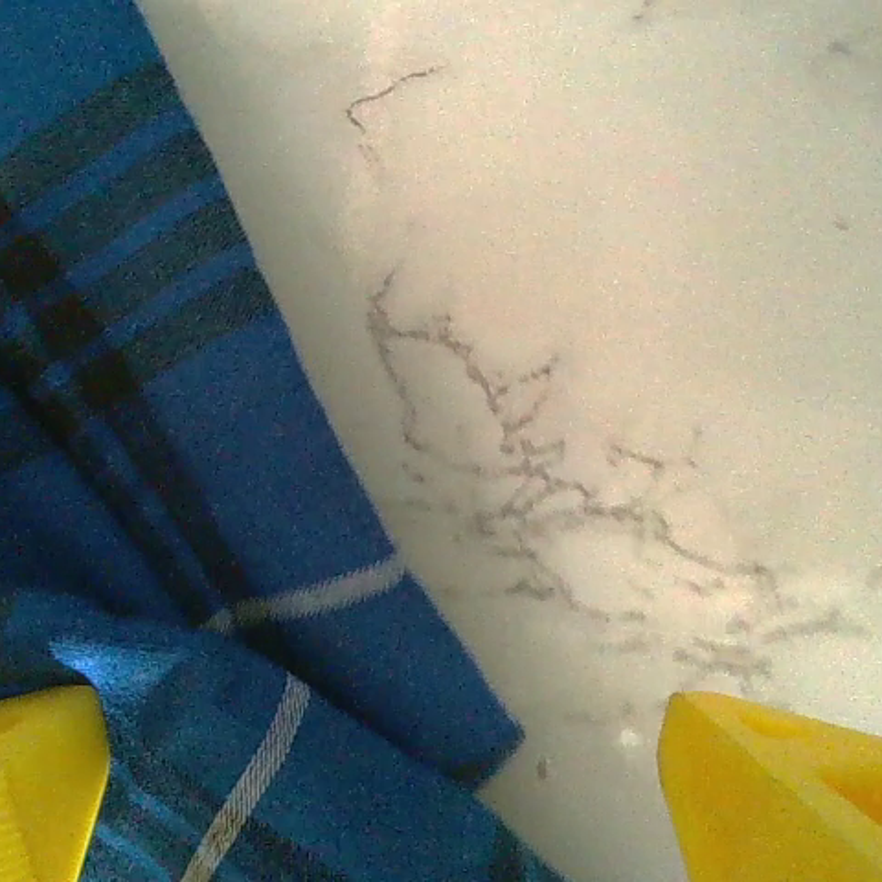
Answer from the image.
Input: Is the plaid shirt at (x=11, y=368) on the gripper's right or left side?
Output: left
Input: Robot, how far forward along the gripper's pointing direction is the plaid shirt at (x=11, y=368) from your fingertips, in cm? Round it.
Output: 3
